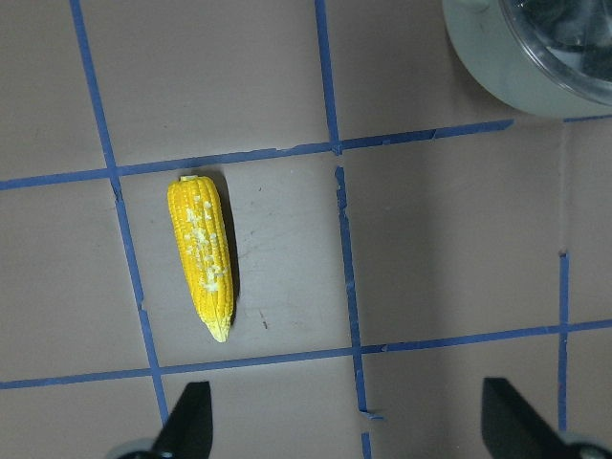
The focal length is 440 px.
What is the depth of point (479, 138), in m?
0.459
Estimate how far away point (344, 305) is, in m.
0.505
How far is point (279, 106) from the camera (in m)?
0.453
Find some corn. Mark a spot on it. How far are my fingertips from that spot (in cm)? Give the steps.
Where the fingertips would meet: pixel (343, 390), depth ≈ 16.0 cm
Corn: pixel (194, 206), depth ≈ 43.1 cm
Ahead = object depth - fingertip depth = 43.1 - 16.0 = 27.1 cm
Right of the fingertips ≈ -12.3 cm
Down from the fingertips ≈ -8.2 cm
Total distance = √(ahead² + right² + down²) = √(27.1² + (-12.3)² + (-8.2)²) = 30.9 cm
